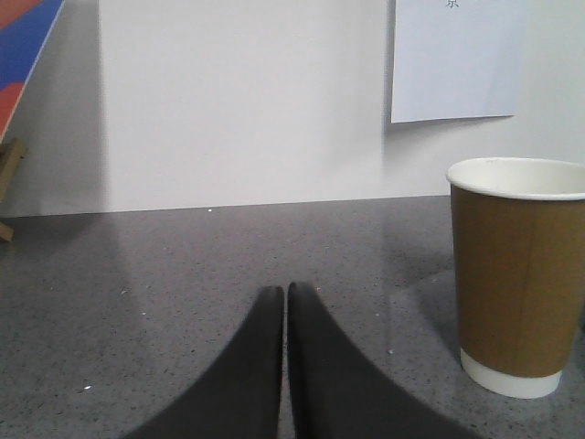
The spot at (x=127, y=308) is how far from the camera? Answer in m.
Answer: Roughly 0.383 metres.
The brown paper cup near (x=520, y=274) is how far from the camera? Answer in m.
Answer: Roughly 0.242 metres.
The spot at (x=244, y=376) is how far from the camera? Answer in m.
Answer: Roughly 0.075 metres.
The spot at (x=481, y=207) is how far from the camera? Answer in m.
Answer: Roughly 0.246 metres.
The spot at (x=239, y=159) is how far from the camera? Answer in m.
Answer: Roughly 0.642 metres.
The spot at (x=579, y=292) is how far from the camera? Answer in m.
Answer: Roughly 0.240 metres.
